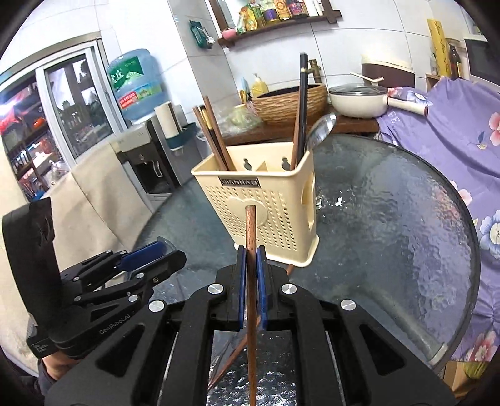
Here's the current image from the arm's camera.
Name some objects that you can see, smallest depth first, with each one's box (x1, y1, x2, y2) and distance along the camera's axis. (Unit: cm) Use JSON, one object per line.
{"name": "black chopstick", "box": [296, 53, 308, 166], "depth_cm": 16.9}
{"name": "metal spoon", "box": [306, 113, 337, 151], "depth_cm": 17.3}
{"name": "beige plastic utensil holder", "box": [191, 142, 319, 267], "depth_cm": 19.1}
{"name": "white pan with lid", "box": [329, 84, 428, 119], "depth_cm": 58.4}
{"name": "blue water bottle", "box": [107, 49, 168, 121], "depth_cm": 67.3}
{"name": "brown wicker basket", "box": [252, 84, 328, 125], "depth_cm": 75.3}
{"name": "yellow soap bottle", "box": [251, 73, 269, 98], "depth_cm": 104.2}

